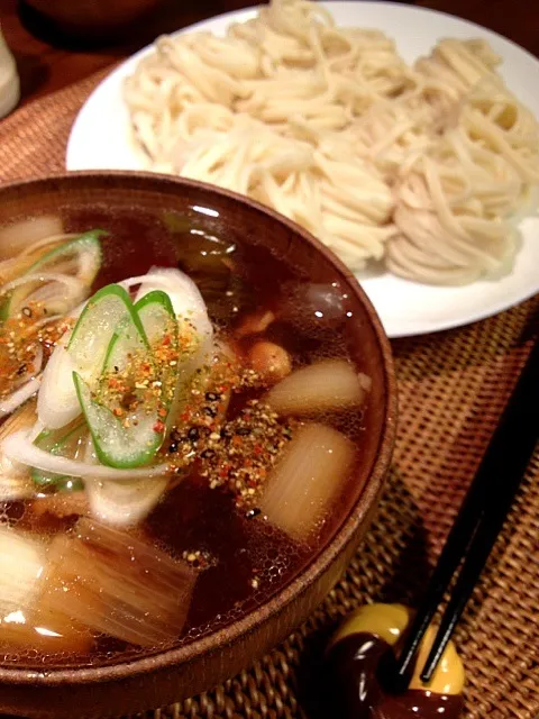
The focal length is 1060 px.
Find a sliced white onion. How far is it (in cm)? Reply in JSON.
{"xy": [121, 495], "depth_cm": 28.9}
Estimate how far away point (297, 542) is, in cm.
28.7
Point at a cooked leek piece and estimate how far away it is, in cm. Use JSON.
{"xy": [307, 480], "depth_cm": 29.9}
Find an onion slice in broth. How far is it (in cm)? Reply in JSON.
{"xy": [118, 584], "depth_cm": 27.6}
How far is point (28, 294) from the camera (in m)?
0.34
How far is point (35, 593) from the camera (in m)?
0.27
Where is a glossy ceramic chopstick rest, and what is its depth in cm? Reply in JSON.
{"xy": [376, 665], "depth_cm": 31.6}
